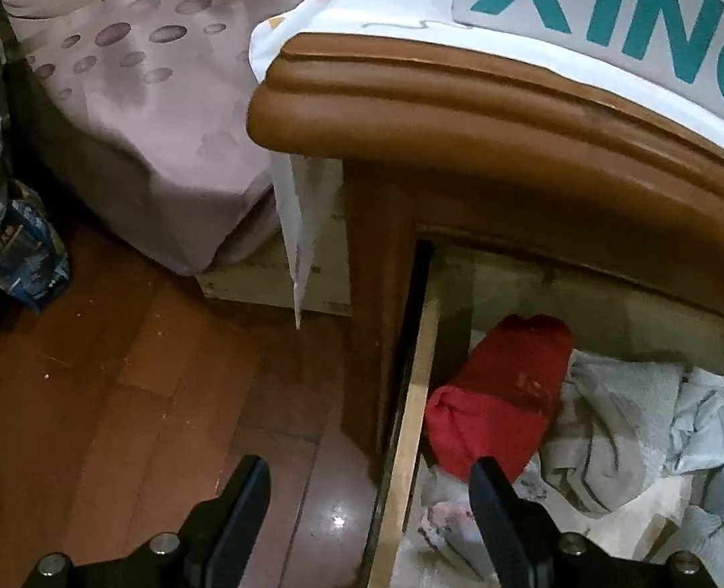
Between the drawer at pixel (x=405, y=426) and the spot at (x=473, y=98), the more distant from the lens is the drawer at pixel (x=405, y=426).
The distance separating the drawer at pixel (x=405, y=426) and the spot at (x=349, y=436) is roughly thirteen inches.
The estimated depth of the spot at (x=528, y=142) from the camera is four inches.
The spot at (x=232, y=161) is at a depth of seventeen inches.
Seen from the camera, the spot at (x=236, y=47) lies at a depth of fifteen inches.
